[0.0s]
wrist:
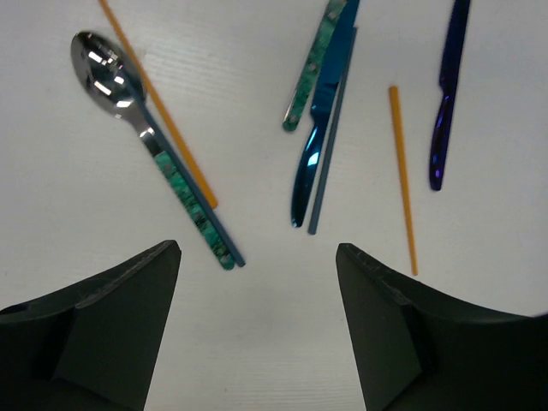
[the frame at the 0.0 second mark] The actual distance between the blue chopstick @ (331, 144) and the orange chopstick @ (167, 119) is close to 0.141 meters.
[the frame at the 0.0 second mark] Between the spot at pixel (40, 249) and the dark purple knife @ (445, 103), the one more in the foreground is the spot at pixel (40, 249).
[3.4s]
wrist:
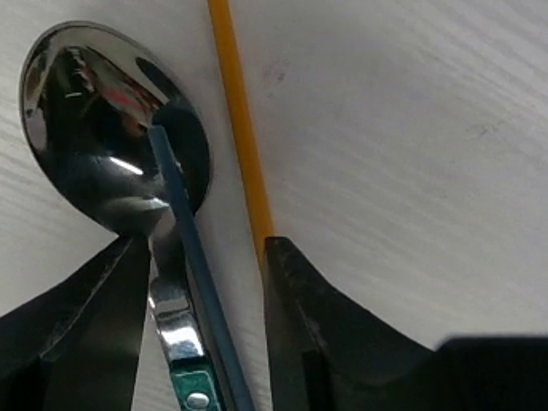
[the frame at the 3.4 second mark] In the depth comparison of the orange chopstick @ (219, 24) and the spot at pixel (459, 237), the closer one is the orange chopstick @ (219, 24).
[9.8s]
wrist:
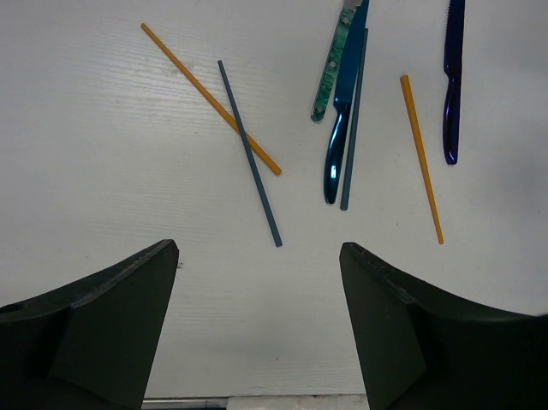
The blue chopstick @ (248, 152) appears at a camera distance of 0.324 meters.
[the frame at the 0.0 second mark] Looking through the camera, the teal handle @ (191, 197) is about 0.275 meters away.
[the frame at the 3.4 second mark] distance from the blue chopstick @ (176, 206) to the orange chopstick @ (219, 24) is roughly 0.044 meters
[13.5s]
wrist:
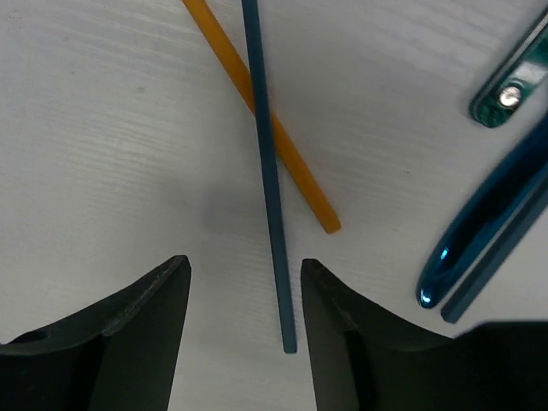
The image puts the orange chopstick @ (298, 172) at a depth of 0.147 meters.
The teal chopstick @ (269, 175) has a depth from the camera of 0.147 meters.
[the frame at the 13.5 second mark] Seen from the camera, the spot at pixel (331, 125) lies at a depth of 0.141 meters.
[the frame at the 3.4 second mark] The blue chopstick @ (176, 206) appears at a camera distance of 0.149 meters.
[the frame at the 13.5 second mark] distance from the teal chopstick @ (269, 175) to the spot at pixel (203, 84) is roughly 0.040 meters
